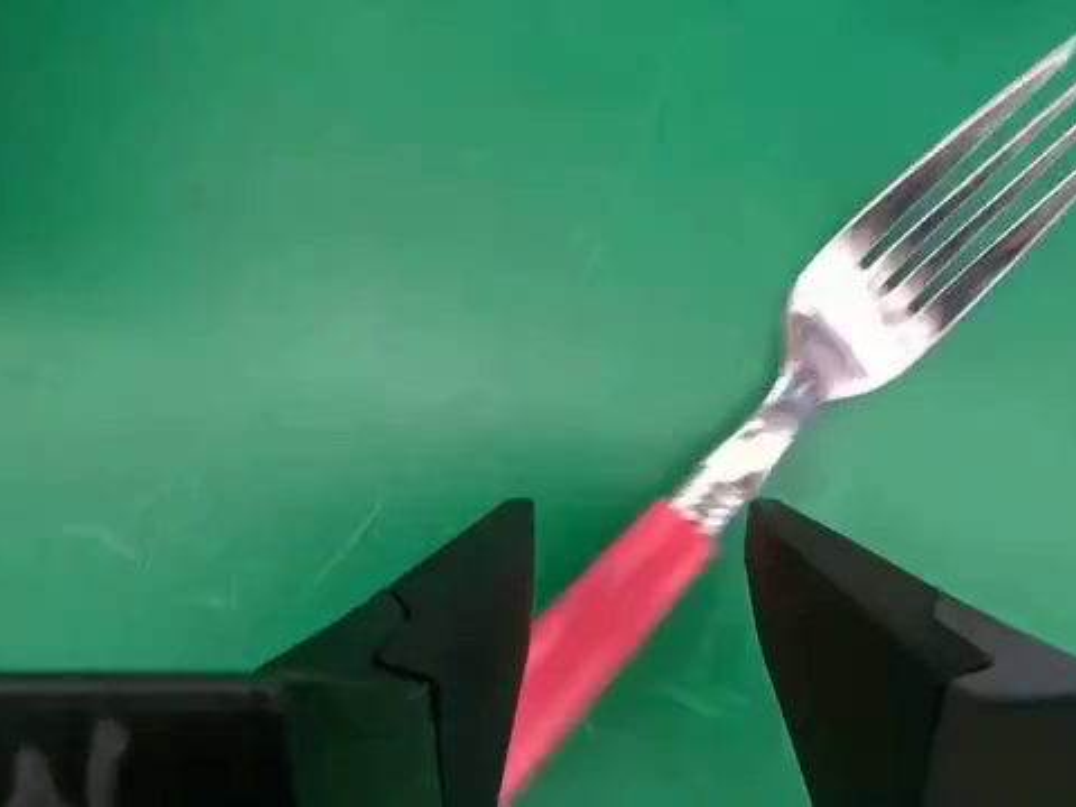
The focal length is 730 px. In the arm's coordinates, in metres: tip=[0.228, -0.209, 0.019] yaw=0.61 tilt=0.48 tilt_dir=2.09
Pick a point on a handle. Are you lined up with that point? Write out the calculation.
Handle: pixel (619, 595)
Where the gripper would land: (632, 528)
Gap right in the image ~ -0.002 m
Gap up in the image ~ -0.011 m
Image right, in the arm's axes = (cos(yaw), sin(yaw)) = (cos(0.61), sin(0.61)) = (0.820, 0.573)
Image up, in the arm's axes = (-sin(yaw), cos(yaw)) = (-0.573, 0.820)
Move = gap right * image right + gap up * image up = -0.002 * (0.820, 0.573) + (-0.011) * (-0.573, 0.820) = (0.005, -0.010) m
Goal = tip + move = (0.228, -0.209) + (0.005, -0.010) = (0.233, -0.219) m
Distance to move = sqrt(0.005**2 + (-0.010)**2) = 0.011 m
Lined up (within 0.02 m)? 0.011 < 0.02, so yes
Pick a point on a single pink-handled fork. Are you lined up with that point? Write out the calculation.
Single pink-handled fork: pixel (868, 314)
Where the gripper would land: (632, 528)
Gap right in the image ~ 0.046 m
Gap up in the image ~ 0.040 m
Image right, in the arm's axes = (cos(yaw), sin(yaw)) = (cos(0.61), sin(0.61)) = (0.820, 0.573)
Image up, in the arm's axes = (-sin(yaw), cos(yaw)) = (-0.573, 0.820)
Move = gap right * image right + gap up * image up = 0.046 * (0.820, 0.573) + 0.040 * (-0.573, 0.820) = (0.015, 0.059) m
Goal = tip + move = (0.228, -0.209) + (0.015, 0.059) = (0.243, -0.150) m
Distance to move = sqrt(0.015**2 + 0.059**2) = 0.061 m
Lined up (within 0.02 m)? 0.061 >= 0.02, so no
